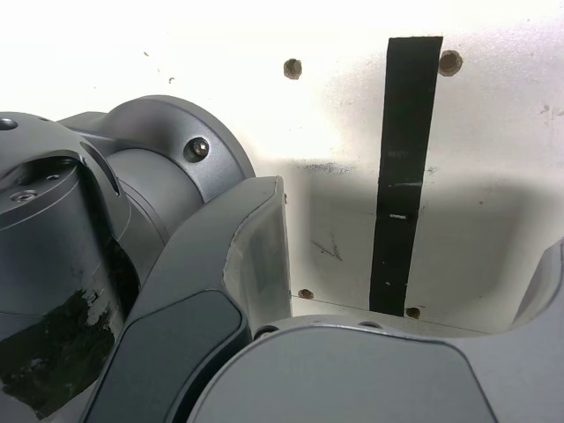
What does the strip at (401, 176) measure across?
approx. 2.0 cm
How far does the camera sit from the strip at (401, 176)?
approx. 16.2 cm
